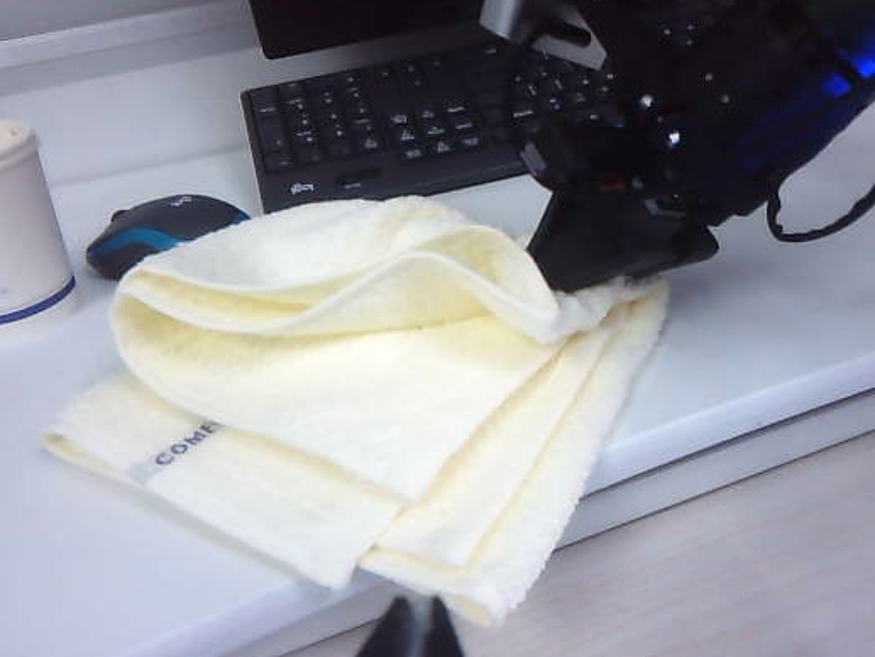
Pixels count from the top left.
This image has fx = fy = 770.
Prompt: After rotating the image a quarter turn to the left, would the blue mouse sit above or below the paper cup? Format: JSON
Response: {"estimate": "above"}

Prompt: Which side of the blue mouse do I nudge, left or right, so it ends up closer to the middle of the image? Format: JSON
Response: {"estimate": "left"}

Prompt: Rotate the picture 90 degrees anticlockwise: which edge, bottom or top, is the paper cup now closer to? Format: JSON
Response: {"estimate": "bottom"}

